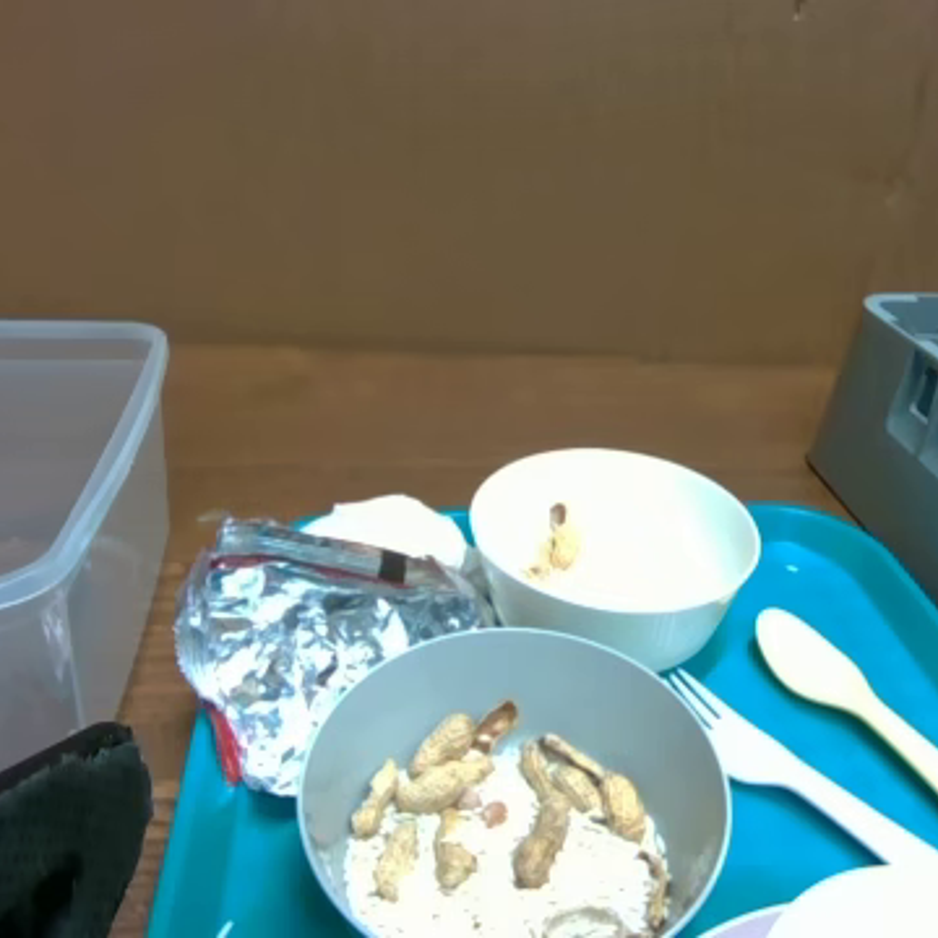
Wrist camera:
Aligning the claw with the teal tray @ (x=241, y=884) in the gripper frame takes 9.2 centimetres to the left and 14.8 centimetres down.
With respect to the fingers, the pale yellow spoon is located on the right.
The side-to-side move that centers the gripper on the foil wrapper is 8.5 centimetres to the left.
